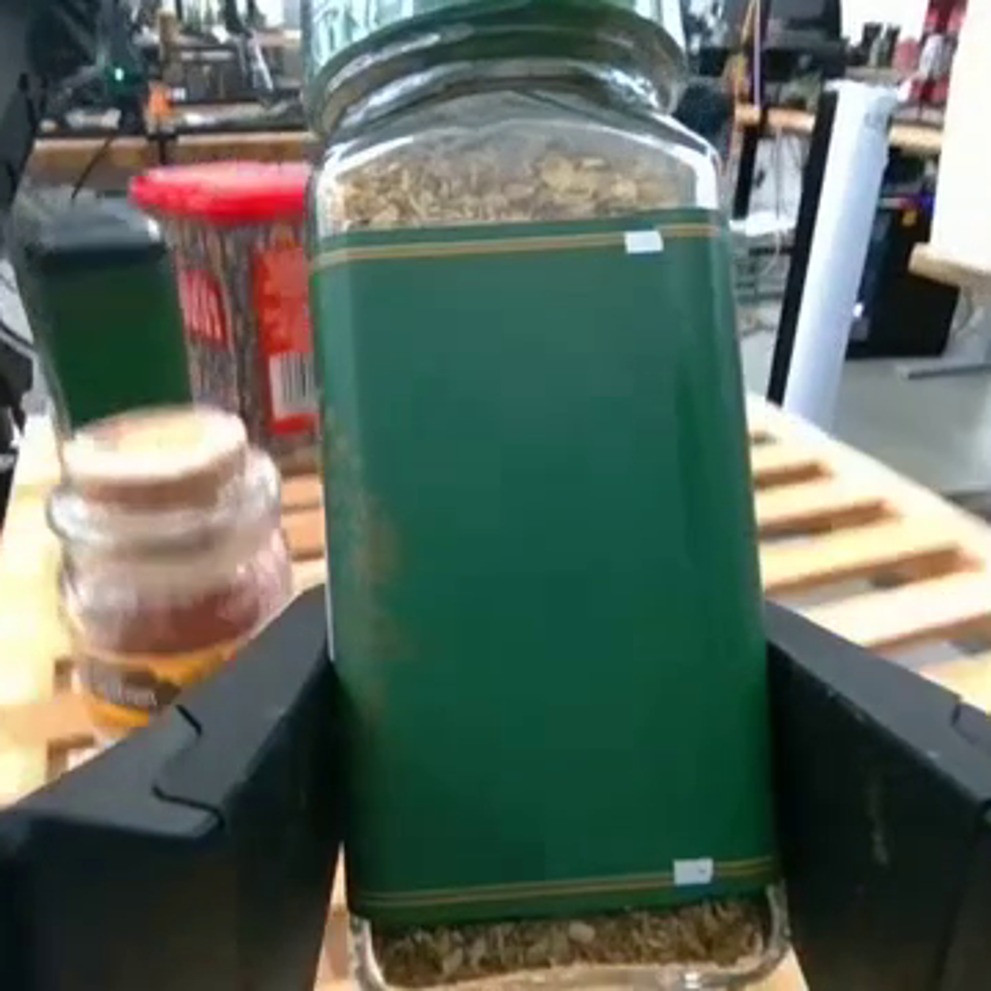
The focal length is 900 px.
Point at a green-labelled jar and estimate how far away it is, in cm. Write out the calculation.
Location: (538, 496)
Endpoints: (326, 511), (749, 479)
Size in pixels = √((749 − 326)² + (511 − 479)²) = 424 px
Physical size ≈ 4.1 cm
Distance from the camera = focal length × physical size ÷ size in pixels = 900 × 4.1 ÷ 424 = 8.7 cm
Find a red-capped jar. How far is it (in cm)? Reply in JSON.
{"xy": [232, 276], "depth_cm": 24.7}
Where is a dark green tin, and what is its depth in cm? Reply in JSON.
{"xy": [105, 315], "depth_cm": 19.2}
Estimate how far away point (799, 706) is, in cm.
8.4
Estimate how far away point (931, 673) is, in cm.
19.6
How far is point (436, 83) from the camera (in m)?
0.09
